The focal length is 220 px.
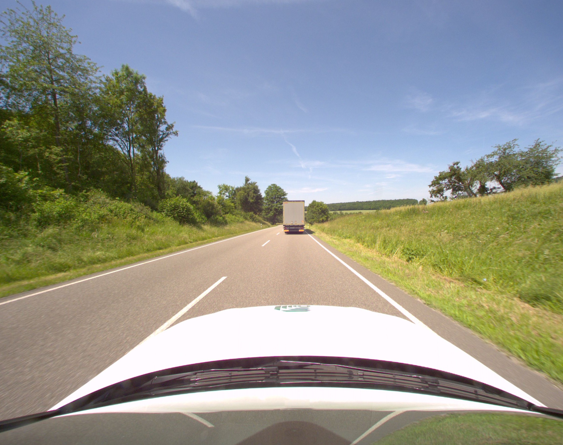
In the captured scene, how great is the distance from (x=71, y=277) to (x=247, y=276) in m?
4.94

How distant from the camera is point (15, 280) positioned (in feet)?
21.7

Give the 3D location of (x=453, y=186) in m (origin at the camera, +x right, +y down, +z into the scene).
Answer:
(30.34, -6.25, 37.92)

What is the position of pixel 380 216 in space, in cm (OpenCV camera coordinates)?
(994, -62, 2193)

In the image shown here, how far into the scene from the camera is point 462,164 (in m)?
34.4

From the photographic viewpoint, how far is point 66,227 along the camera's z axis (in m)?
11.2

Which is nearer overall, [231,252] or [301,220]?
[231,252]

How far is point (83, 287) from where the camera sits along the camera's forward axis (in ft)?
17.9

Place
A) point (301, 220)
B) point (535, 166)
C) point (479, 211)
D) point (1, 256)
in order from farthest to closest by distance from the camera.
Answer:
point (535, 166), point (301, 220), point (479, 211), point (1, 256)

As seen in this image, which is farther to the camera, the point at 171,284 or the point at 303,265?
the point at 303,265

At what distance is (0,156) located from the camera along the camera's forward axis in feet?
49.8

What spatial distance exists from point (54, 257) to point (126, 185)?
20.7m

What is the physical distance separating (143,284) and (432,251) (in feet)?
28.2

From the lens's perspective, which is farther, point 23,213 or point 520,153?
point 520,153

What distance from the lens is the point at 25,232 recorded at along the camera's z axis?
10009 mm

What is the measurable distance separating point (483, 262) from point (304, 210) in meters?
19.8

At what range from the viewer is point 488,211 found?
1083 centimetres

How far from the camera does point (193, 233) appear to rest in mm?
22332

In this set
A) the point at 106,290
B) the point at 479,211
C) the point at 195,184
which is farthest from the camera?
the point at 195,184

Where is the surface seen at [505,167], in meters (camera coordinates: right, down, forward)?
(30.31, -7.34, 28.83)

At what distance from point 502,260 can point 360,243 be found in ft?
28.3

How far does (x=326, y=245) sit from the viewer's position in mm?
13896

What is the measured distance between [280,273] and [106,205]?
1708cm
